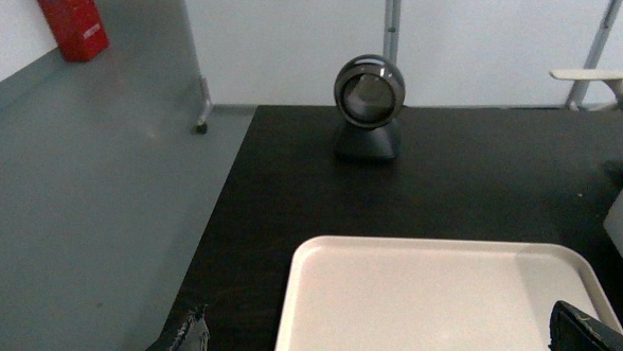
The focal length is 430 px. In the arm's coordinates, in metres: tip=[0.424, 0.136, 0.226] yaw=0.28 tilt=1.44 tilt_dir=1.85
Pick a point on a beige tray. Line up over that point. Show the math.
Beige tray: at (434, 350)
Going straight down, the gripper lands: below the image
Error right in the image: about 0.074 m
Error up in the image: about 0.161 m
Image right, in the arm's axes = (cos(yaw), sin(yaw)) = (cos(0.28), sin(0.28)) = (0.961, 0.276)
Image up, in the arm's axes = (-sin(yaw), cos(yaw)) = (-0.276, 0.961)
Move = error right * image right + error up * image up = 0.074 * (0.961, 0.276) + 0.161 * (-0.276, 0.961) = (0.027, 0.175) m
Target = tip + move = (0.424, 0.136) + (0.027, 0.175) = (0.451, 0.311) m
Length of the move = sqrt(0.027^2 + 0.175^2) = 0.177 m
Lined up before the move (within 0.02 m)? 0.177 >= 0.02, so no
